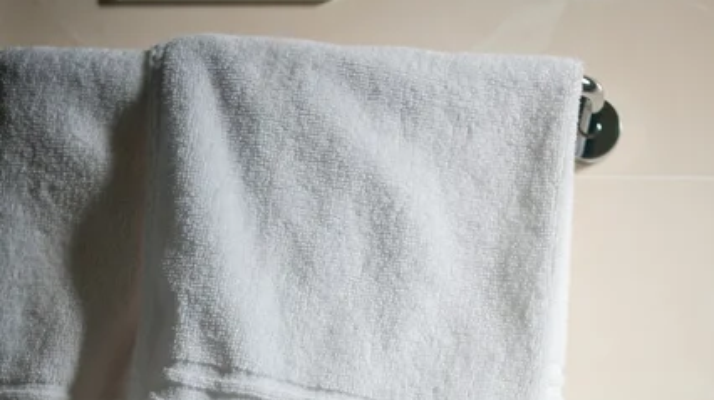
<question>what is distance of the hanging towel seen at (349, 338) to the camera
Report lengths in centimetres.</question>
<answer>It's roughly 68.4 cm from the lens.</answer>
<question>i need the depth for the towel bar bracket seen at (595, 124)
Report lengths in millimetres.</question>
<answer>It's about 784 mm away.</answer>
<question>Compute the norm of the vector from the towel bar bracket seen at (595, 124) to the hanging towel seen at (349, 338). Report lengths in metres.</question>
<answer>About 0.177 m.</answer>
